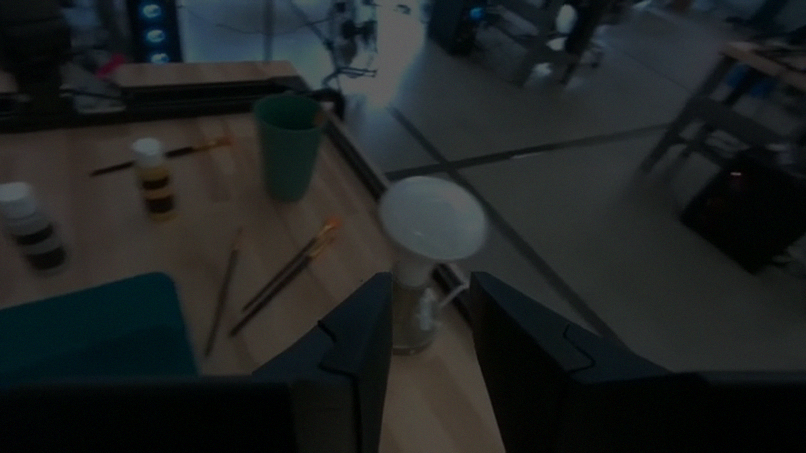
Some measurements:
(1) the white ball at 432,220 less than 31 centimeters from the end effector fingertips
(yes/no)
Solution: Yes.
